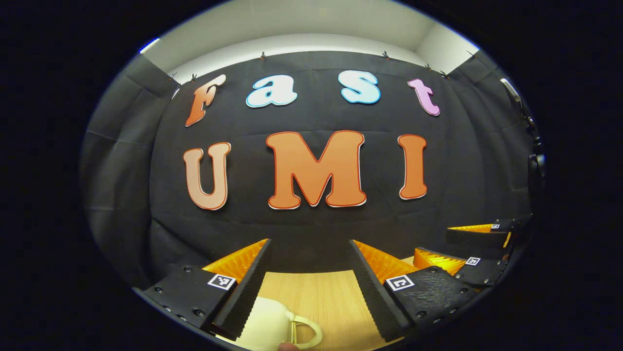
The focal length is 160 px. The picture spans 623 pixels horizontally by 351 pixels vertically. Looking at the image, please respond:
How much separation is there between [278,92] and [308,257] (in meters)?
0.765

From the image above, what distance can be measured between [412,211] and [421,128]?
37.5 cm

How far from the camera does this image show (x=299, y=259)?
1.866 feet

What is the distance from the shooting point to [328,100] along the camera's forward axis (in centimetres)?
51.1

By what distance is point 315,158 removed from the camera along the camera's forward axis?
51.3cm

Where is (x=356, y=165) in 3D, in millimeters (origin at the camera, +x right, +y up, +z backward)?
(150, 48, -495)

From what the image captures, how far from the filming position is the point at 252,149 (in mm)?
532

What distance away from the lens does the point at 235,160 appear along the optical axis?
53.9 centimetres

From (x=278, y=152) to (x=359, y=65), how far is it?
0.562 m

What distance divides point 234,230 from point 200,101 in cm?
72.3

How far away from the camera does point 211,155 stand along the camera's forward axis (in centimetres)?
54.1

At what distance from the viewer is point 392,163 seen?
488 millimetres

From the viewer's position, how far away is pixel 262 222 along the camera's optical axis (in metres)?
0.555

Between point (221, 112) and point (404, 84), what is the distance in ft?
2.680

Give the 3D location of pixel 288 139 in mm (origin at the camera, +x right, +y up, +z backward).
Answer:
(-77, 149, -517)

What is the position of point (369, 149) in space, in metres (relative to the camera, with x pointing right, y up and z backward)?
(0.196, 0.109, -0.491)

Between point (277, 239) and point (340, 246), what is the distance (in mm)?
253

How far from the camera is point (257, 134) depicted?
526 mm
